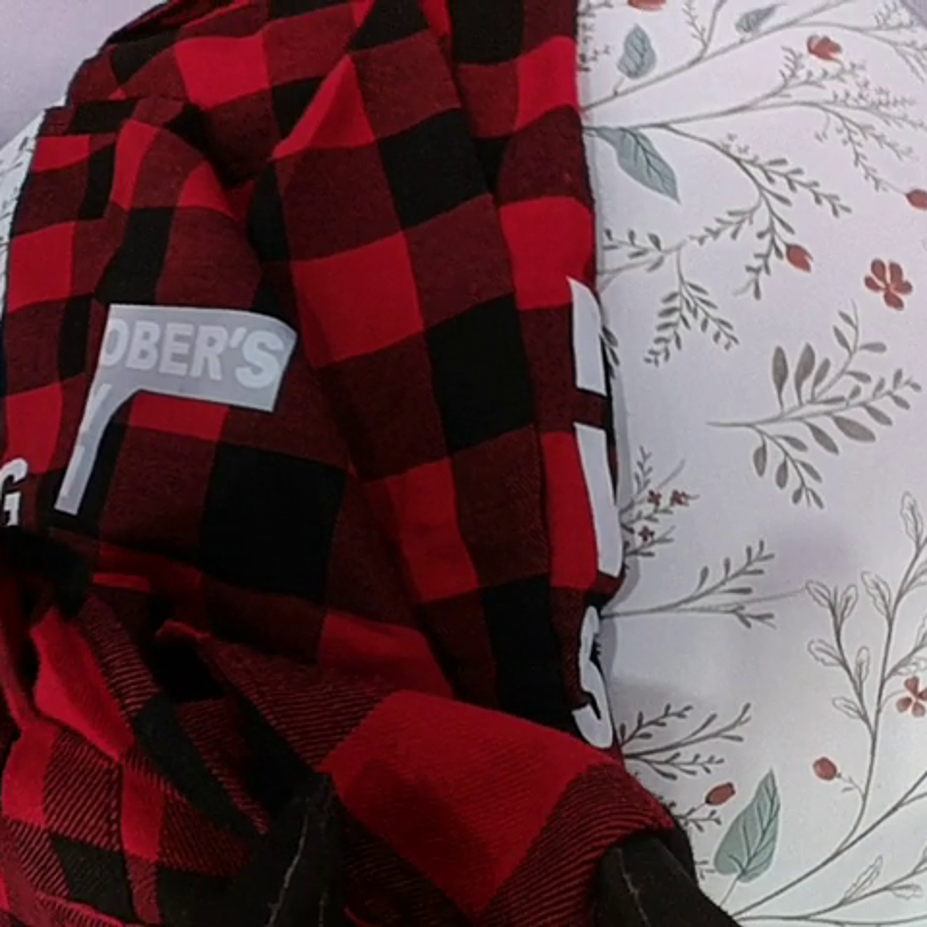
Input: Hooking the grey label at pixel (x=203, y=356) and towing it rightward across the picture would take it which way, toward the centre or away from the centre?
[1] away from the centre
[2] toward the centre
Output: 2
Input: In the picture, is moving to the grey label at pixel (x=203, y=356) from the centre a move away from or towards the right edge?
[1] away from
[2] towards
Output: 1
